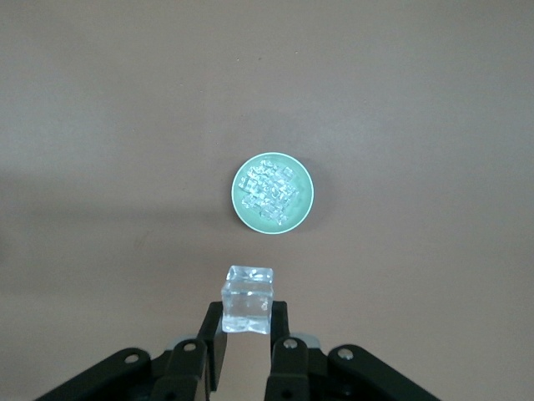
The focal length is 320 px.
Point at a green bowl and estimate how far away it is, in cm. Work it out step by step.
Location: (299, 208)
Endpoints: (243, 222), (301, 164)
Size in the image = √((301 - 243)² + (222 - 164)²) = 82 px
Real size ≈ 13.6 cm
Distance = focal length · real size / size in the image = 320 · 13.6 / 82 = 53.1 cm
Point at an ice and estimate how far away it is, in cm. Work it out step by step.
Location: (247, 292)
Endpoints: (221, 298), (272, 300)
Size in the image = √((272 - 221)² + (300 - 298)²) = 51 px
Real size ≈ 2.4 cm
Distance = focal length · real size / size in the image = 320 · 2.4 / 51 = 15.1 cm
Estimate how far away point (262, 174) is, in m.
0.553
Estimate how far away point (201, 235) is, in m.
0.592
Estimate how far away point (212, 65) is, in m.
0.557
